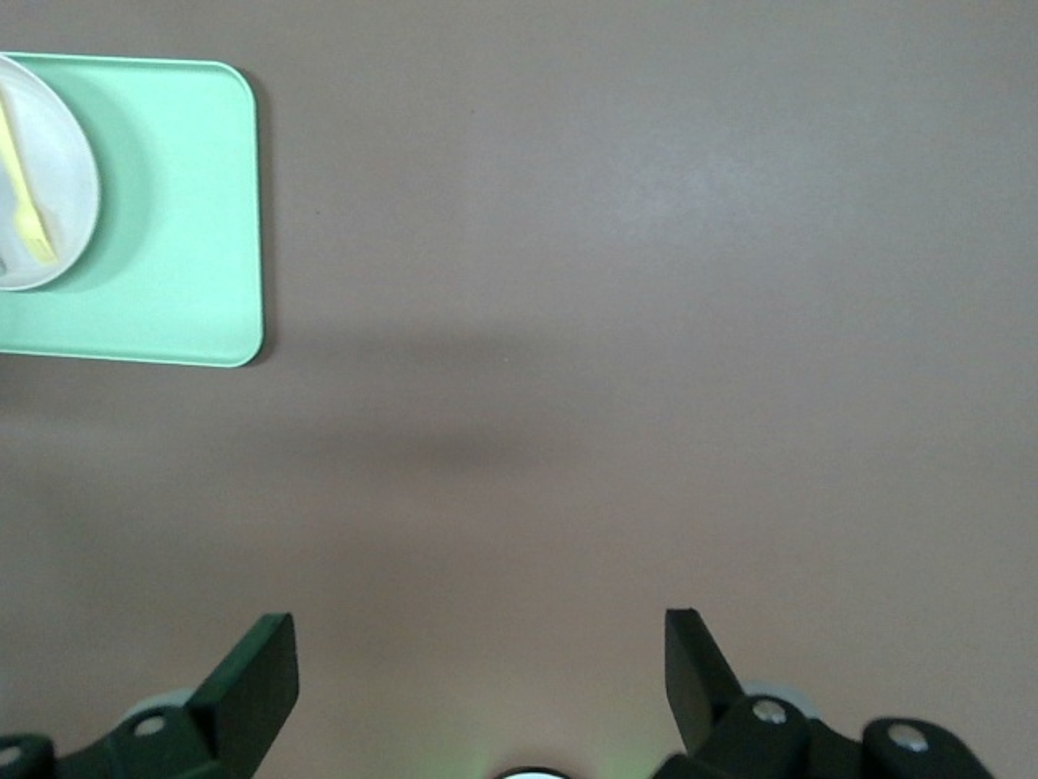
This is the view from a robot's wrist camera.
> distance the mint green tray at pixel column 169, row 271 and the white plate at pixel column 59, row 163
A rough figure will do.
A straight line from the mint green tray at pixel column 169, row 271 to the white plate at pixel column 59, row 163 would be 13 cm long.
